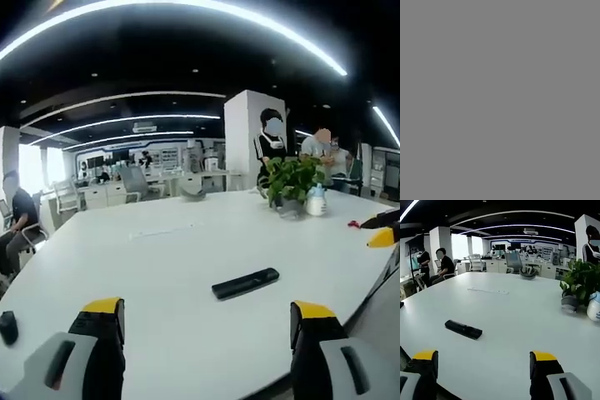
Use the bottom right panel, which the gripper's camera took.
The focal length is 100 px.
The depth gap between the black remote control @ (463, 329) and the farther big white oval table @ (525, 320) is eight centimetres.
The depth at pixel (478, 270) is three hundred ten centimetres.
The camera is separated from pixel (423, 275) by two hundred ten centimetres.
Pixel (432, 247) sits three hundred forty-two centimetres from the camera.
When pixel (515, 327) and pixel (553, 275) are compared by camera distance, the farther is pixel (553, 275).
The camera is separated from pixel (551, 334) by thirty-three centimetres.
